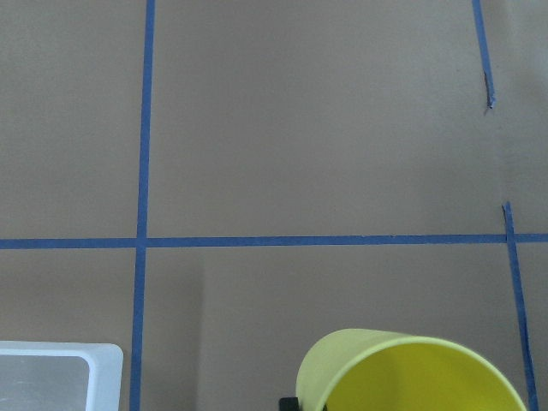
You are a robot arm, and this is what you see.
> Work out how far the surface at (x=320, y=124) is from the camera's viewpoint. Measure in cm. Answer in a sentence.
The distance from the camera to the surface at (x=320, y=124) is 45.1 cm.
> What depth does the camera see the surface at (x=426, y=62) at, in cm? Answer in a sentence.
The surface at (x=426, y=62) lies at roughly 47.5 cm from the camera.
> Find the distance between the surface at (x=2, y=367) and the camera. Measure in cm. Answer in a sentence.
In camera coordinates, the surface at (x=2, y=367) has a depth of 37.7 cm.
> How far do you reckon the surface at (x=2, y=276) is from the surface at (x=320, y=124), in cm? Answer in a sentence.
In the real scene, the surface at (x=2, y=276) and the surface at (x=320, y=124) are separated by 36.6 cm, point to point.
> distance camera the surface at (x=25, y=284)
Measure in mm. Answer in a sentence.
Relative to the camera, the surface at (x=25, y=284) sits at a depth of 396 mm.
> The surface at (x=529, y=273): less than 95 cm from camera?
yes
